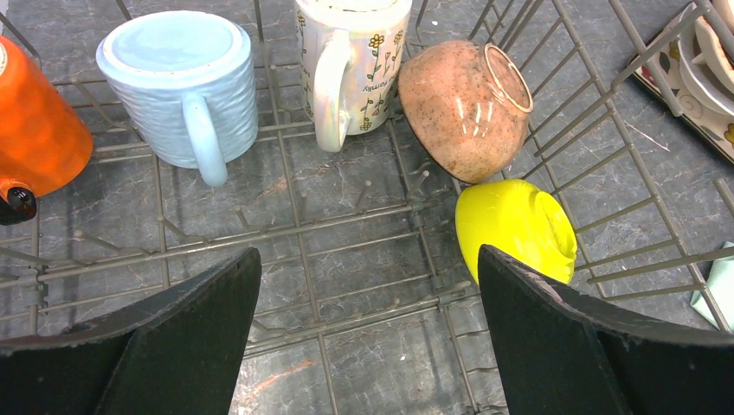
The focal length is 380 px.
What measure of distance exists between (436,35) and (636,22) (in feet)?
1.059

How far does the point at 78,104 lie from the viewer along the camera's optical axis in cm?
35.6

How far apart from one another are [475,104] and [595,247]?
0.249 metres

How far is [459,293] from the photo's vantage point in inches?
14.39

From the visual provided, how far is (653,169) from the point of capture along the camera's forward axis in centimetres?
46.1

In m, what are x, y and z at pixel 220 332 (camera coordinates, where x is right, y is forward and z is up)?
(-0.044, 0.107, -0.036)

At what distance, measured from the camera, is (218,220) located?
13.72 inches

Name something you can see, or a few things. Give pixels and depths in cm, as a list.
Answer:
- rack floor (345, 220): 36.6 cm
- lime bowl (515, 228): 26.5 cm

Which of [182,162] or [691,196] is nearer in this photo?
[182,162]

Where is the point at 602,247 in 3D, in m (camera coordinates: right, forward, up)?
(0.255, 0.412, -0.043)

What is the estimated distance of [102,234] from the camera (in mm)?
327

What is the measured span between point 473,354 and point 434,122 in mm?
219

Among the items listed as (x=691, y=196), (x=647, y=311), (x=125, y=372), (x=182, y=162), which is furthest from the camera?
(x=691, y=196)

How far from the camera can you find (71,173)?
28.5cm

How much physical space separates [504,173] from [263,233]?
26.4 centimetres

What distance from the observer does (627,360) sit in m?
0.062

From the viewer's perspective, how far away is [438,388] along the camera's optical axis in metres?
0.336

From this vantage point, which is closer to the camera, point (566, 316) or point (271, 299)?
point (566, 316)
